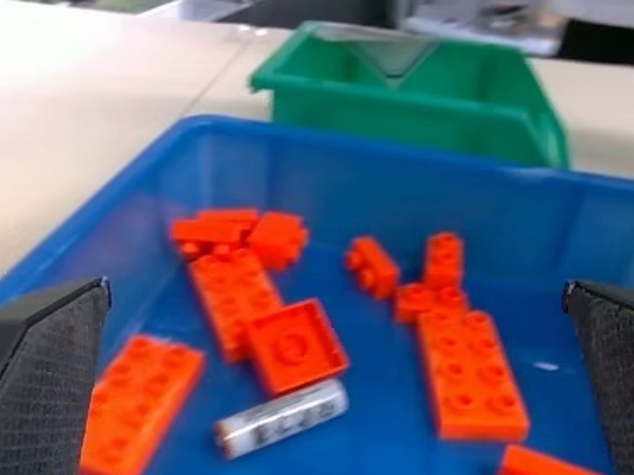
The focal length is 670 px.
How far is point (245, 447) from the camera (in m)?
0.22
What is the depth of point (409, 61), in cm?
43.3
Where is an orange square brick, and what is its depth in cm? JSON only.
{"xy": [298, 347], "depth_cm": 25.3}
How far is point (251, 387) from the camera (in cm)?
24.8
